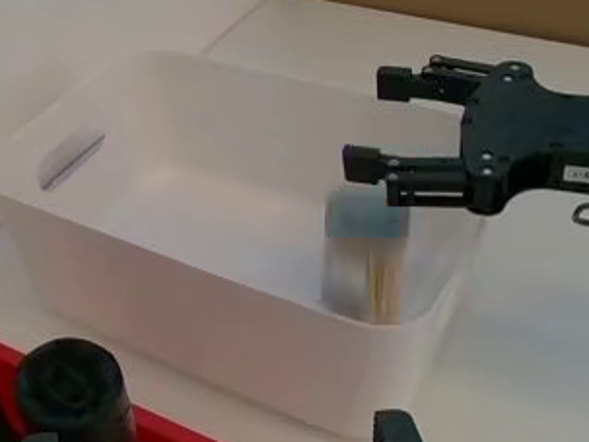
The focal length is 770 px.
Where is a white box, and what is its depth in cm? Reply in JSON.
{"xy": [144, 250], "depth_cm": 42.1}
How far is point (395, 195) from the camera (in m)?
0.368
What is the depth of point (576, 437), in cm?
44.0
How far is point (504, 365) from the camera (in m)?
0.483
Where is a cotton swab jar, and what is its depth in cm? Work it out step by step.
Pixel: (366, 265)
Edge pixels: (325, 253), (403, 260)
Span in pixels = sqrt((403 - 325)^2 + (260 - 253)^2) = 78 px
Real span: about 4.5 cm
Depth = focal length * real span / span in pixels = 770 * 4.5 / 78 = 44.4 cm
